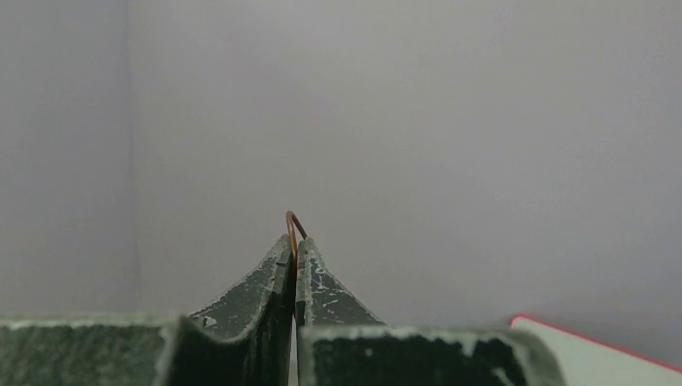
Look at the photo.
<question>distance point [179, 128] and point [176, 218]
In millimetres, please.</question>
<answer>The distance is about 190 mm.</answer>
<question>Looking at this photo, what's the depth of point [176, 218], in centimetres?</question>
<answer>81.2 cm or so.</answer>
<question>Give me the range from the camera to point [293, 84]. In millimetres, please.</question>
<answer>It's 693 mm away.</answer>
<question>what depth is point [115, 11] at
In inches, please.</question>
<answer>Maybe 23.2 in.</answer>
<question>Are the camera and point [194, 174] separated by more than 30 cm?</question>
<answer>Yes</answer>
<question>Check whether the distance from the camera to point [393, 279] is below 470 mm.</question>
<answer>No</answer>
